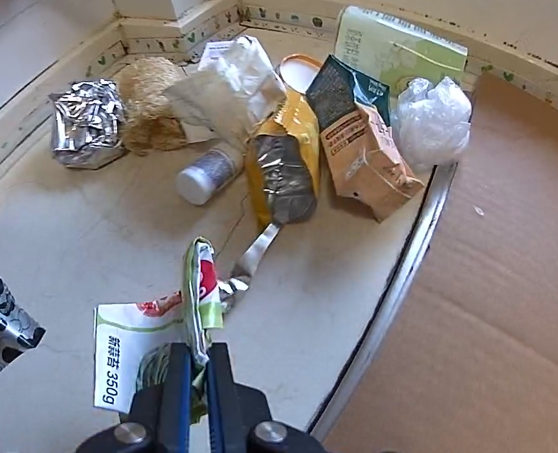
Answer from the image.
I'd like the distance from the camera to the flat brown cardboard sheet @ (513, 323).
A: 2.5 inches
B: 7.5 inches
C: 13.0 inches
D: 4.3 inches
B
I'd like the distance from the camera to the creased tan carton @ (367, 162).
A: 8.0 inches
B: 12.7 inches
A
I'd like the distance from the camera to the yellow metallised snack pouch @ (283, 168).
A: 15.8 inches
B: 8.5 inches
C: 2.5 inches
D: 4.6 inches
B
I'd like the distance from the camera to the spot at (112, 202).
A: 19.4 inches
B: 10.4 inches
B
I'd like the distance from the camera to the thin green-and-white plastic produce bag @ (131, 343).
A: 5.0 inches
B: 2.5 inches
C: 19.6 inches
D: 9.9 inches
A
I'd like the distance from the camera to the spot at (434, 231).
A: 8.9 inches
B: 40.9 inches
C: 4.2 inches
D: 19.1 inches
A
